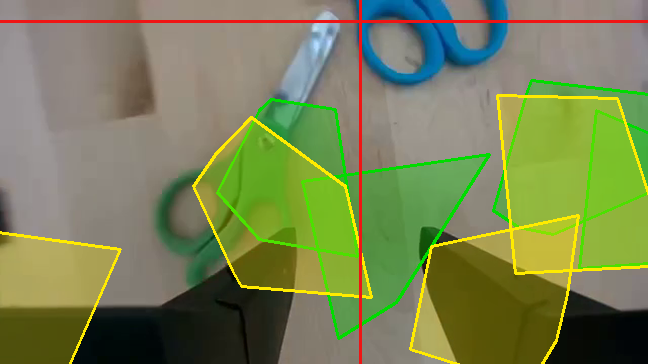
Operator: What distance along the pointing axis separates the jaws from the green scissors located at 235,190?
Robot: ~0.027 m
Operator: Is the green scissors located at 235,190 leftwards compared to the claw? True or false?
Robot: true
